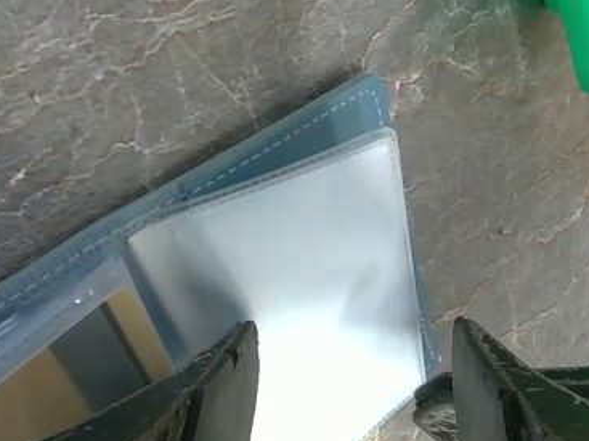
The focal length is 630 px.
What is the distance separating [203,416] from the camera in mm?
96

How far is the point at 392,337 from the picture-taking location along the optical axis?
7.15 inches

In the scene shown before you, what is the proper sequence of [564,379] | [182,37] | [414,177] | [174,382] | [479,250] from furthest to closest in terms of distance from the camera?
[479,250] → [414,177] → [564,379] → [182,37] → [174,382]

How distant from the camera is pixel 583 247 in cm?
28.0

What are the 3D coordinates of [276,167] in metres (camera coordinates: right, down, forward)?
(-0.004, -0.012, 0.149)

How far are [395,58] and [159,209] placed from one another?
0.252 feet

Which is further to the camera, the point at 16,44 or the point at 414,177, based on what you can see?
the point at 414,177

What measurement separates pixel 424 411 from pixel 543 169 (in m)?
0.124

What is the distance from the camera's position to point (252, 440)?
6.30 inches

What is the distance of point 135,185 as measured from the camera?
5.10 inches

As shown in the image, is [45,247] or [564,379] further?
[564,379]

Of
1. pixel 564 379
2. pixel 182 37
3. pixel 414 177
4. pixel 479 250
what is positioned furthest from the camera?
pixel 479 250

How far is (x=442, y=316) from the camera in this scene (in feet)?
0.705

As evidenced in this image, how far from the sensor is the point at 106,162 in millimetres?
124

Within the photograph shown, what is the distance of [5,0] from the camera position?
10.7cm

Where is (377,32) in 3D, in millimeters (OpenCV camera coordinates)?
(21, -48, 162)

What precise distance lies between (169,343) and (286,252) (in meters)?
0.034

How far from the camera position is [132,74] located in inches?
4.87

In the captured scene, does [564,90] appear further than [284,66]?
Yes

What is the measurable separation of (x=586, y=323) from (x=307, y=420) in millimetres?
201

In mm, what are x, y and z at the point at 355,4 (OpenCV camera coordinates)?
(15, -52, 154)

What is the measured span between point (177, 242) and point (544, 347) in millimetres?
211
